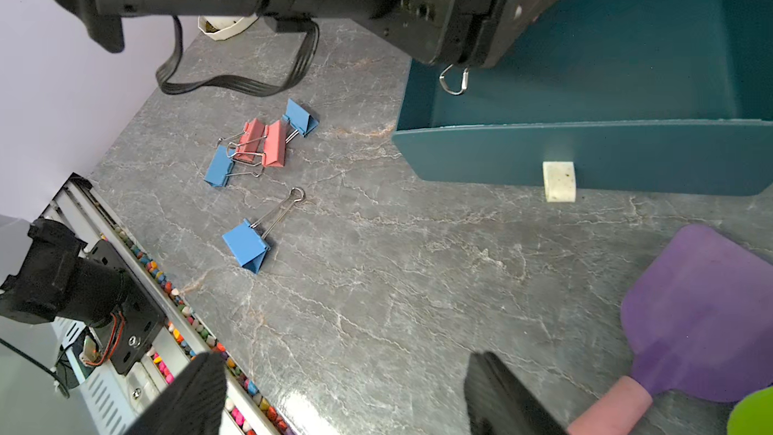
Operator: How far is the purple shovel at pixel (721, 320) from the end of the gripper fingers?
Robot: approx. 259 mm
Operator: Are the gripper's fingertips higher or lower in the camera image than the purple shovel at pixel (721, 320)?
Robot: lower
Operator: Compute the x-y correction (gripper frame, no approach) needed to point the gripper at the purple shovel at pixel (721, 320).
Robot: right by 224 mm, then down by 87 mm
